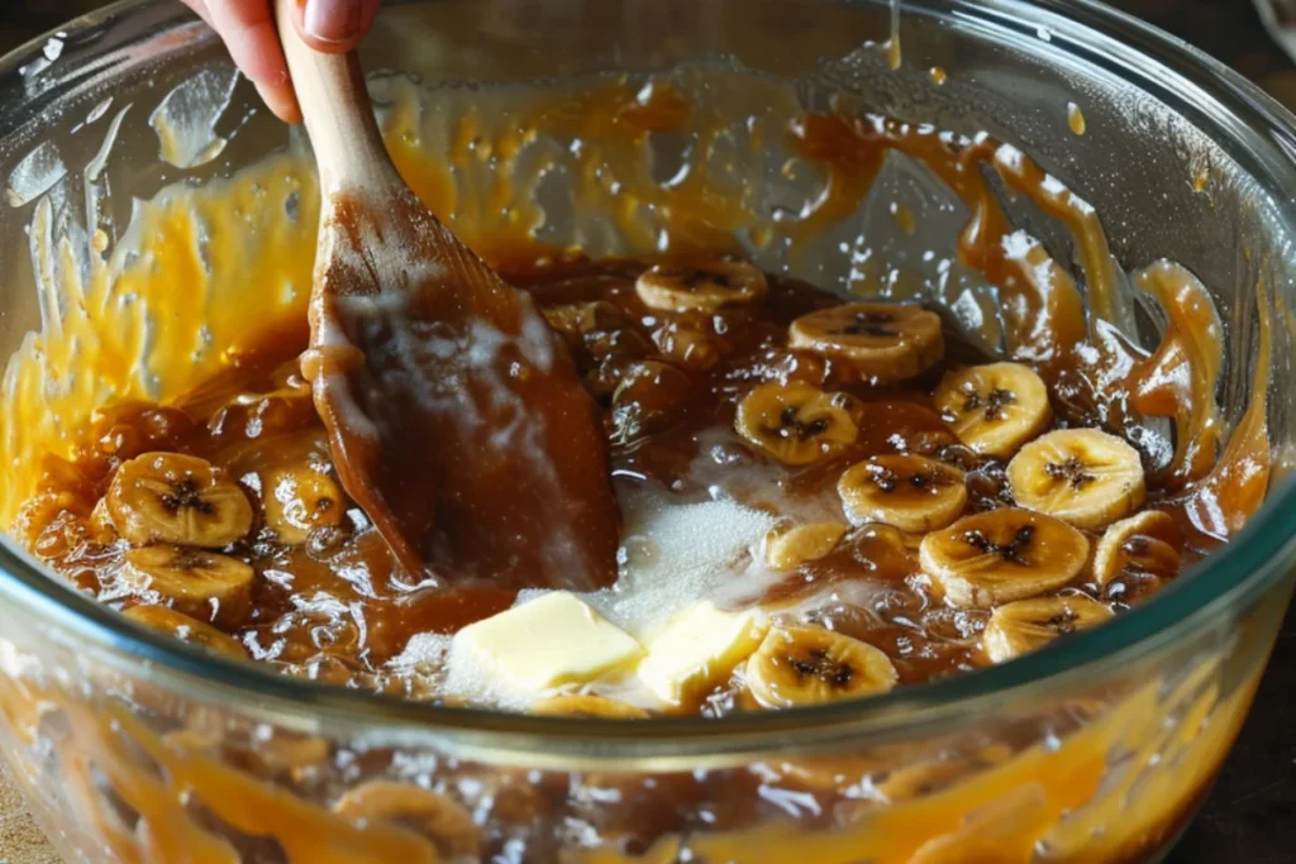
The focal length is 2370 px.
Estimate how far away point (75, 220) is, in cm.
47.7
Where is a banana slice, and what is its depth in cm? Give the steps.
Location: (1004, 555)
Edge pixels: (922, 564), (1087, 548)
Apparent size = √((1087 − 922)² + (564 − 548)²) = 166 px
True size ≈ 3.1 cm
Depth = focal length × true size / apparent size = 2370 × 3.1 / 166 = 44.3 cm
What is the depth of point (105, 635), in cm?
33.4
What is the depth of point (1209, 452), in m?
0.465
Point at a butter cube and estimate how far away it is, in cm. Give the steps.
Location: (547, 643)
Edge pixels: (454, 643), (642, 647)
Apparent size = √((642 − 454)² + (647 − 643)²) = 188 px
True size ≈ 3.3 cm
Depth = focal length × true size / apparent size = 2370 × 3.3 / 188 = 41.6 cm
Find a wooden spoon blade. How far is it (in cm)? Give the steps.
Location: (456, 404)
Edge pixels: (332, 199), (565, 587)
Apparent size = √((565 − 332)² + (587 − 199)²) = 453 px
True size ≈ 8.6 cm
Depth = focal length × true size / apparent size = 2370 × 8.6 / 453 = 45.0 cm
